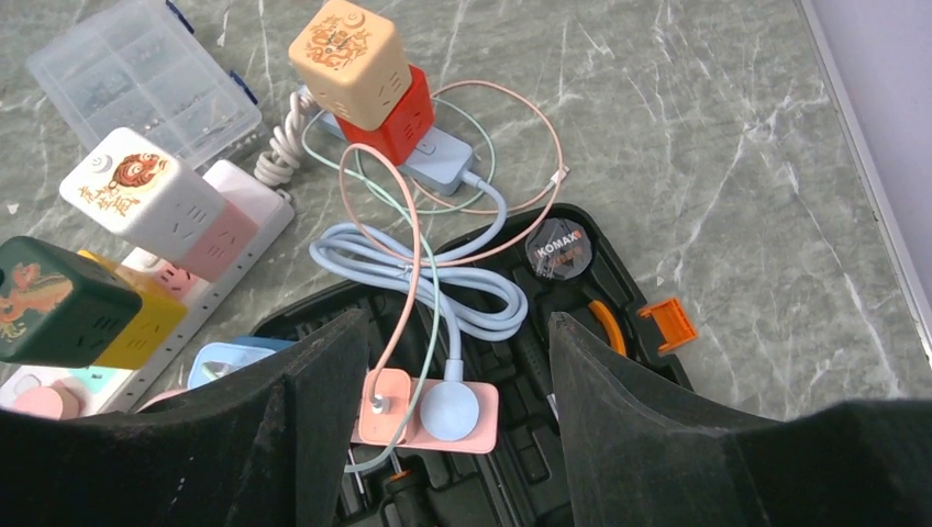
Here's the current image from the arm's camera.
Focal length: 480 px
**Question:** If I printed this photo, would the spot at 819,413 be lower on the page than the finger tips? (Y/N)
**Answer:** Y

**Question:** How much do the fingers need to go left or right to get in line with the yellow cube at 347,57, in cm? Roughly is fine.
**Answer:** 8 cm to the left

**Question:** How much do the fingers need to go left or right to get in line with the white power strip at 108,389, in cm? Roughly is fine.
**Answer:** 27 cm to the left

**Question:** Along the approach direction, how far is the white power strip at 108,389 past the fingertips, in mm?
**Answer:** 73 mm

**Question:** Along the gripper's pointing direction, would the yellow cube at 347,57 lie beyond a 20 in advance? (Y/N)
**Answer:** N

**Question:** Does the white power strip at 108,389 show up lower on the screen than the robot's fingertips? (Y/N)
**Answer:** Y

